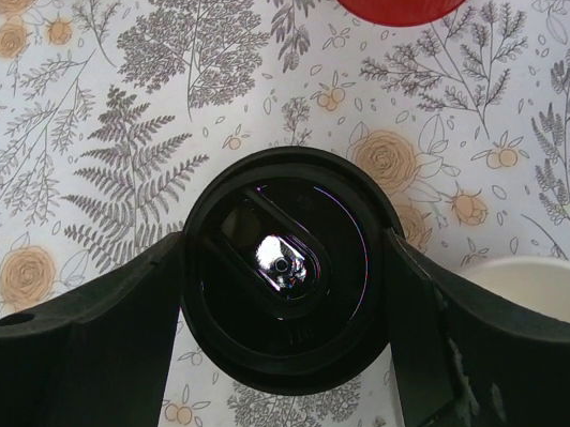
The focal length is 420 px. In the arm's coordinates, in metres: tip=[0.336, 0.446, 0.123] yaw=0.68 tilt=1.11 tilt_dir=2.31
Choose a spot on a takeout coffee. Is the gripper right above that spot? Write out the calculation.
Takeout coffee: pixel (285, 270)
Going straight down, the gripper lands at: (284, 242)
Gap right in the picture ≈ 0.000 m
Gap up in the picture ≈ -0.009 m
Picture right, in the arm's axes = (cos(yaw), sin(yaw)) = (cos(0.68), sin(0.68)) = (0.778, 0.629)
Picture up, in the arm's axes = (-sin(yaw), cos(yaw)) = (-0.629, 0.778)
Move = gap right · picture right + gap up · picture up = 0.000 · (0.778, 0.629) + (-0.009) · (-0.629, 0.778) = (0.006, -0.007) m
New position = tip + move = (0.336, 0.446) + (0.006, -0.007) = (0.342, 0.439) m
Distance to move = √(0.006² + (-0.007)²) = 0.009 m
Lined up (within 0.02 m)? 0.009 < 0.02, so yes
